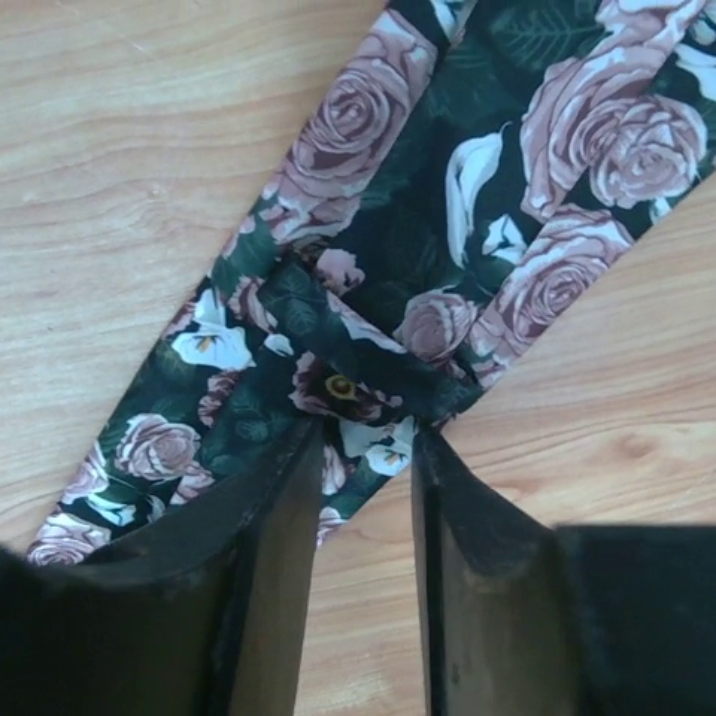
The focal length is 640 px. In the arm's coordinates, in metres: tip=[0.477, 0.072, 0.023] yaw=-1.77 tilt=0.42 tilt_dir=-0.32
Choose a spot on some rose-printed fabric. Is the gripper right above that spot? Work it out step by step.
Rose-printed fabric: pixel (524, 120)
Where the gripper would land: (363, 431)
Gap right in the image ≈ 0.031 m
Gap up in the image ≈ 0.069 m
Image right, in the arm's axes = (cos(yaw), sin(yaw)) = (cos(-1.77), sin(-1.77)) = (-0.198, -0.980)
Image up, in the arm's axes = (-sin(yaw), cos(yaw)) = (0.980, -0.198)
Move = gap right × image right + gap up × image up = 0.031 × (-0.198, -0.980) + 0.069 × (0.980, -0.198) = (0.061, -0.044) m
New position = tip + move = (0.477, 0.072) + (0.061, -0.044) = (0.538, 0.028) m
Length of the move = √(0.061² + (-0.044)²) = 0.075 m
Lined up (within 0.02 m)? 0.075 ≥ 0.02, so no
